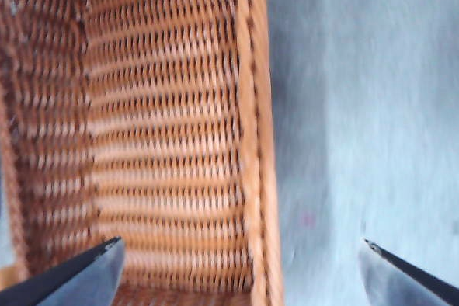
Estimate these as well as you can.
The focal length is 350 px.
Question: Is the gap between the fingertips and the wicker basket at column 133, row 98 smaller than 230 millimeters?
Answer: Yes.

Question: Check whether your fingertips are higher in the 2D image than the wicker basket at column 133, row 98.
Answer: No.

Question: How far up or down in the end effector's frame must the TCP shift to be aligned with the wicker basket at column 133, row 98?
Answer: Up by 34 millimeters.

